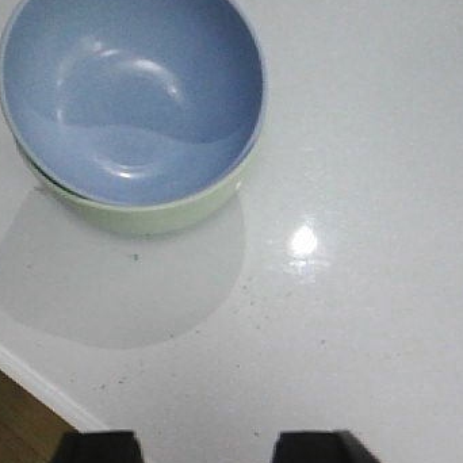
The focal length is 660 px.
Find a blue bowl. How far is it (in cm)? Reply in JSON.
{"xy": [131, 91], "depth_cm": 39.0}
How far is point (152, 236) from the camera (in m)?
0.384
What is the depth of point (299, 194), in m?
0.395
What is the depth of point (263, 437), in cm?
32.9
